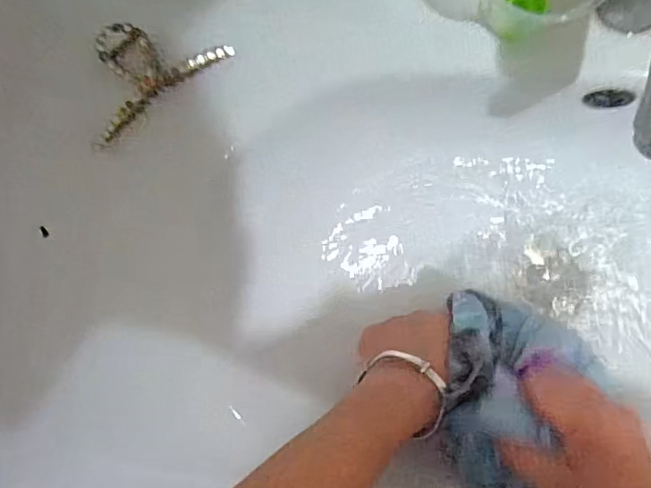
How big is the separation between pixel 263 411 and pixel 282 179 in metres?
0.175

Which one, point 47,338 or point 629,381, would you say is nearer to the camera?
point 47,338

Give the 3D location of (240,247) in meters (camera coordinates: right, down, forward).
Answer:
(-0.063, 0.002, 0.417)

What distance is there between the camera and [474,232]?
1.534ft

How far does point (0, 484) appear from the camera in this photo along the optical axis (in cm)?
35.6

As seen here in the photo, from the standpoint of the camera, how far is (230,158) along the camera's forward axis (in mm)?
403

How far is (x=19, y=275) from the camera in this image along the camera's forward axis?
0.369 m

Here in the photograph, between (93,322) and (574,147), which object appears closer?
(93,322)

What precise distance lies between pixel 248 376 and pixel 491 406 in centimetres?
17.6

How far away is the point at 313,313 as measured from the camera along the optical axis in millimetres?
447

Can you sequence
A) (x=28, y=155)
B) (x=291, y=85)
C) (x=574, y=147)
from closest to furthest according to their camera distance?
1. (x=28, y=155)
2. (x=291, y=85)
3. (x=574, y=147)

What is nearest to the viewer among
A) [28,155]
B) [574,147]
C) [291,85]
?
[28,155]

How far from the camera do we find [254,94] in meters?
0.397

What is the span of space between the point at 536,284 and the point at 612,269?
0.061m

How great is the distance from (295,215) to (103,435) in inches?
8.13

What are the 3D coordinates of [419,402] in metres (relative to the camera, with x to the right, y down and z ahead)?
(0.058, 0.097, 0.342)

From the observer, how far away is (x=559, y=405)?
325 mm

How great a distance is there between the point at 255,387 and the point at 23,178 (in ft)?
0.704

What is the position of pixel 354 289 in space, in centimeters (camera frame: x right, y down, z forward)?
(2.4, 3.7, 45.8)

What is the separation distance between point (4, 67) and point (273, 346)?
0.262 meters

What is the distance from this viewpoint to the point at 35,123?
0.364m

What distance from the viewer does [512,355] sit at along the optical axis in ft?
1.283

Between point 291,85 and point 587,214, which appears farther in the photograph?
point 587,214
